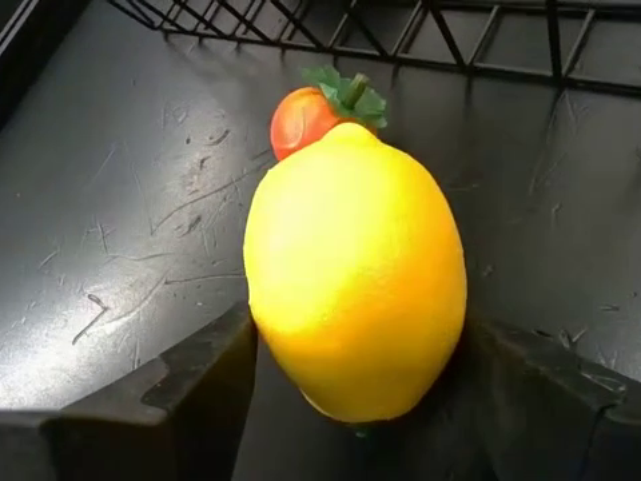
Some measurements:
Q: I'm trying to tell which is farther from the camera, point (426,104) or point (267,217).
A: point (426,104)
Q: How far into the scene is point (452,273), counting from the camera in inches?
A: 3.7 inches
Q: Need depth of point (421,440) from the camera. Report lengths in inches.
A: 4.4 inches
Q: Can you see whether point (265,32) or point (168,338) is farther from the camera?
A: point (265,32)
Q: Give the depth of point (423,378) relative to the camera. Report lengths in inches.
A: 3.7 inches
